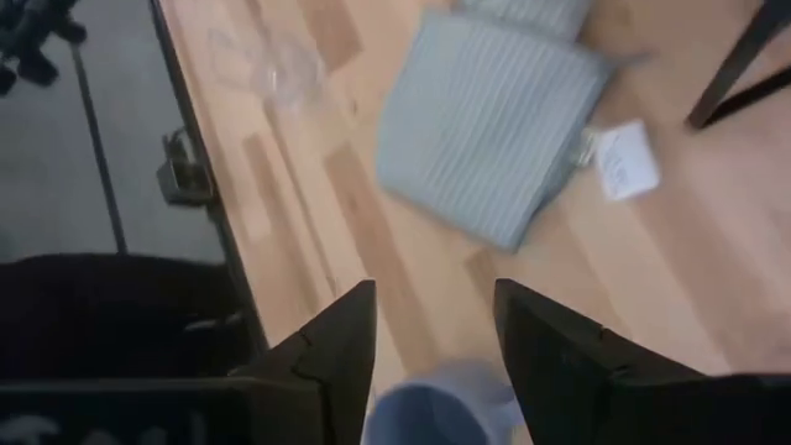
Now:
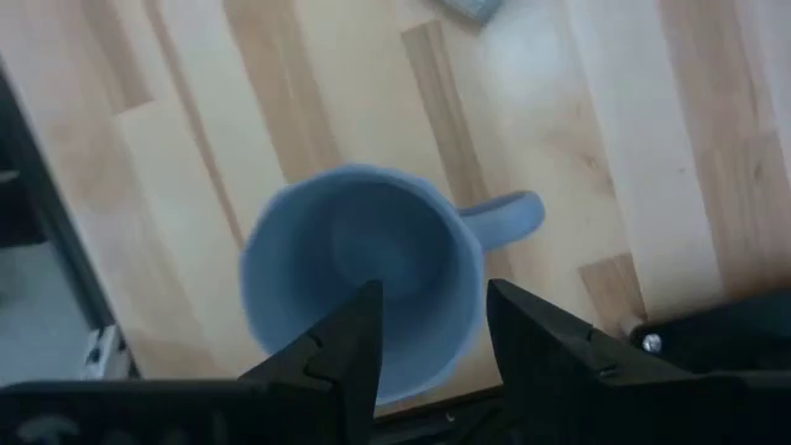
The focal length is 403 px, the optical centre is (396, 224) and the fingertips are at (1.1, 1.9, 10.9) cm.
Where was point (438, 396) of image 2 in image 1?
out of view
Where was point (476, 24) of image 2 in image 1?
[510, 251]
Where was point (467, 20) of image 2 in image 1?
[504, 249]
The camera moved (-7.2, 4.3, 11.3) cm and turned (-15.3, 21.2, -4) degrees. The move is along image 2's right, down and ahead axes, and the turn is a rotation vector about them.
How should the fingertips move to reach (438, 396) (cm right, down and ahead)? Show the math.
In image 1: out of view, so can't triangulate
Depth ≈ 25.0 cm
Right of the camera = (x - centre x) × depth / focal length = (438 - 396) × 25.0 / 403 = 2.6 cm
Down from the camera = (y - centre y) × depth / focal length = (396 - 224) × 25.0 / 403 = 10.7 cm
Offset = (right, down, depth) - fingertips = (2.6, 10.7, 25.0) - (1.1, 1.9, 10.9) = (1.5, 8.8, 14.1) cm
If I closed now, would that point be between the fingertips? no
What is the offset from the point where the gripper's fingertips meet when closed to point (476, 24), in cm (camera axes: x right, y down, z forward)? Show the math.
In image 1: (510, 251)
Lens distortion: small
With the camera's turn undone = (510, 251) rotated by (15.3, -21.2, 4) degrees = (359, 145)
Shift in y = 145 - 24 = 121 px
Pixels from centre = 145 - 224 = -79 px
Depth = (focal length × move down - pixels from centre × move ahead) / shift = (403 × 4.3 - (-79) × 11.3) / 121 = (1732.9 - (-892.7)) / 121 = 2625.6 / 121 = 21.7 cm
Right of the camera = (x - centre x) × depth / focal length = (476 - 396) × 21.7 / 403 = 4.3 cm
Down from the camera = (y - centre y) × depth / focal length = (24 - 224) × 21.7 / 403 = -10.8 cm
Offset = (right, down, depth) - fingertips = (4.3, -10.8, 21.7) - (1.1, 1.9, 10.9) = (3.2, -12.7, 10.8) cm
If I closed now, would that point be between the fingertips? no
